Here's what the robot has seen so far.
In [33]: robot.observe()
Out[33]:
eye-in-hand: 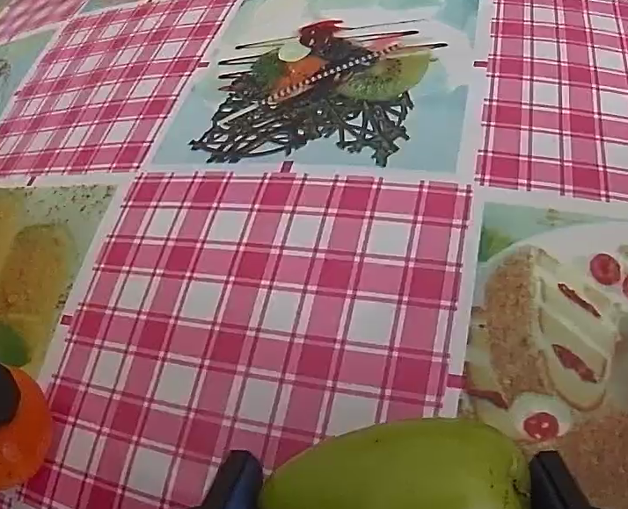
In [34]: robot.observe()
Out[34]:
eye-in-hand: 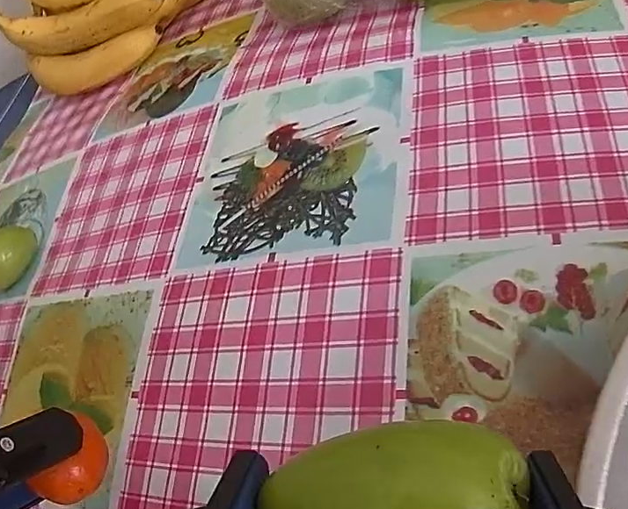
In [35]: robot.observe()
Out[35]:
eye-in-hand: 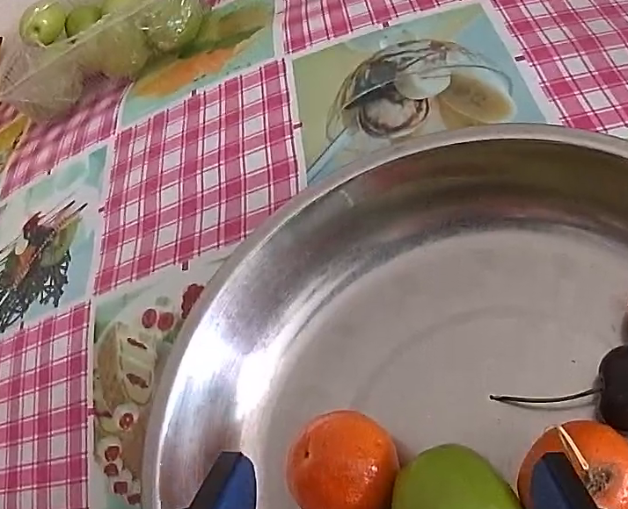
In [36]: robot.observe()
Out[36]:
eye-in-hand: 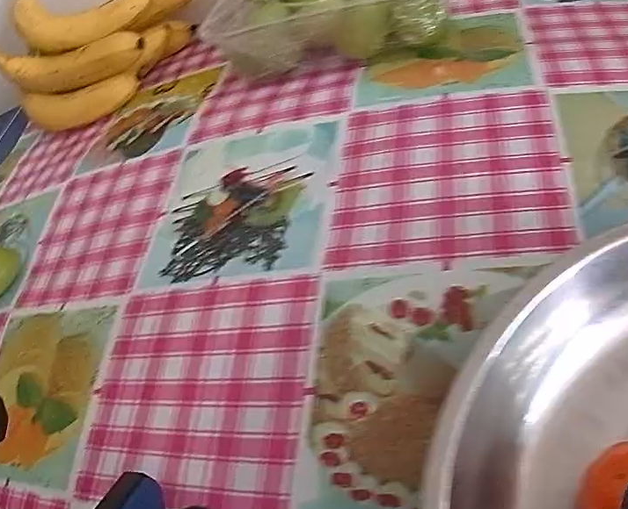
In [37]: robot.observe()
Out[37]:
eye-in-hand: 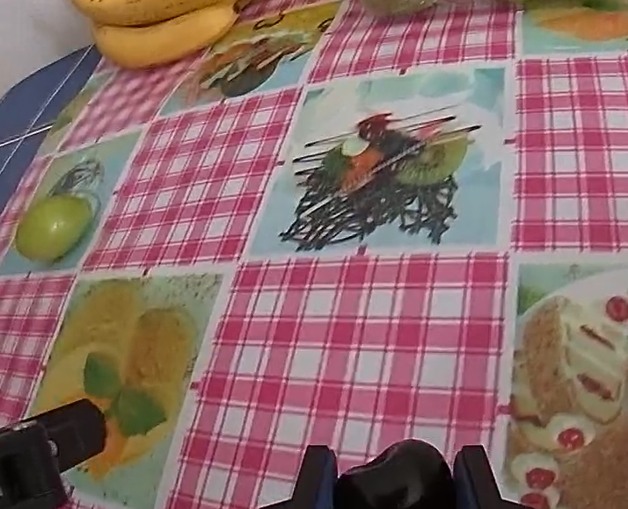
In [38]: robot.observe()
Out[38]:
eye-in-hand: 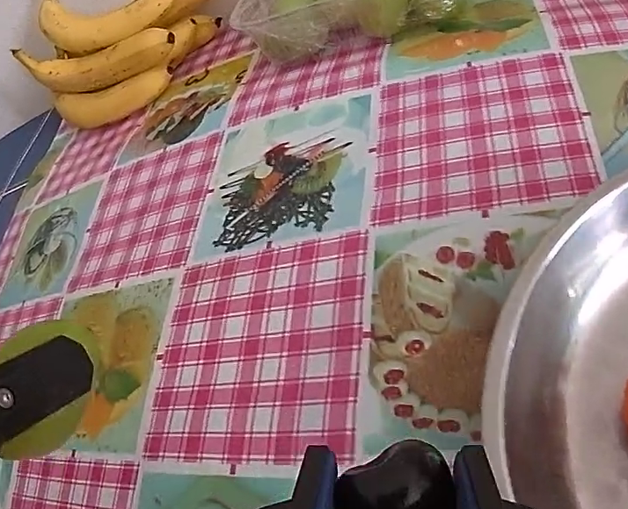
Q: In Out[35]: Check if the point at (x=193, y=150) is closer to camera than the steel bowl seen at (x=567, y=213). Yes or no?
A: no
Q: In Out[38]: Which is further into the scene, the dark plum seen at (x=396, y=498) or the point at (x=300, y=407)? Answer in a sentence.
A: The point at (x=300, y=407) is deeper.
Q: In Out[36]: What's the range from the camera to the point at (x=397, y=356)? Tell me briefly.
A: Looks like 0.218 m.
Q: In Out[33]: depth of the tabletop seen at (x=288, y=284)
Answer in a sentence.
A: The depth is 0.153 m.
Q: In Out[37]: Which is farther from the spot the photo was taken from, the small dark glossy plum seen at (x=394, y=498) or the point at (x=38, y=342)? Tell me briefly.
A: The point at (x=38, y=342), by depth.
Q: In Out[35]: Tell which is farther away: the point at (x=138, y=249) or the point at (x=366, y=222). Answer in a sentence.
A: The point at (x=138, y=249) is the farther one.
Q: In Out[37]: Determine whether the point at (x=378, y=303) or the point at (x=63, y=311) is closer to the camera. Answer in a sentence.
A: The point at (x=378, y=303) is nearer the lens.
